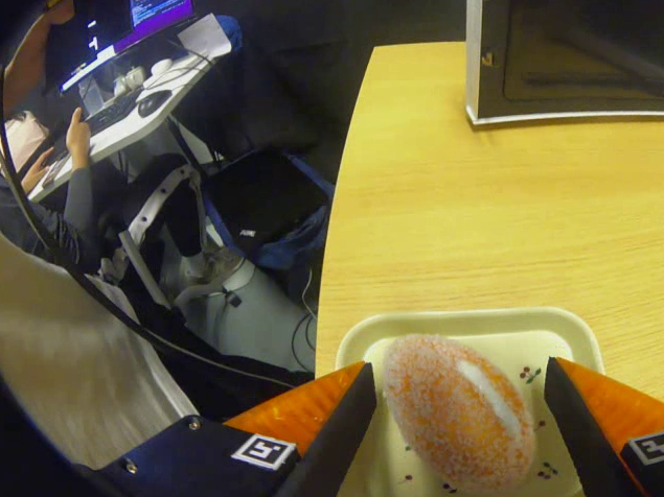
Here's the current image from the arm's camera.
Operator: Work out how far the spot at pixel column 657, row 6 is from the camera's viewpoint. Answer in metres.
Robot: about 0.114m
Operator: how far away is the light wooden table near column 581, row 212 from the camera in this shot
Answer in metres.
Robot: about 0.198m
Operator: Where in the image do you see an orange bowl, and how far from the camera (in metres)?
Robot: I don't see an orange bowl.
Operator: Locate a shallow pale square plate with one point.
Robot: column 466, row 325
